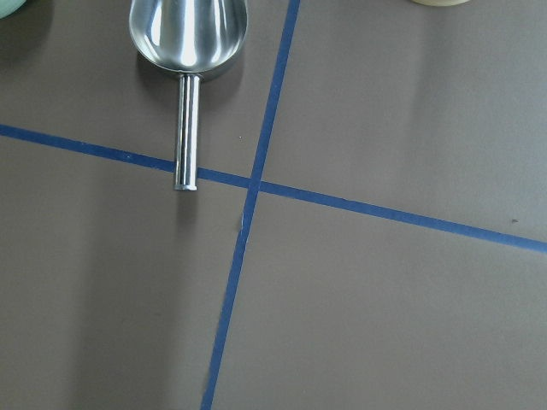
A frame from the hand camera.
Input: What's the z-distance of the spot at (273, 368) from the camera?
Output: 37.7 centimetres
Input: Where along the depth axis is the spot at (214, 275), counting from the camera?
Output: 37.1 centimetres
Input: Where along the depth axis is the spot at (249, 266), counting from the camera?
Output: 37.3 centimetres
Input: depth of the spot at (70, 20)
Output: 35.6 centimetres
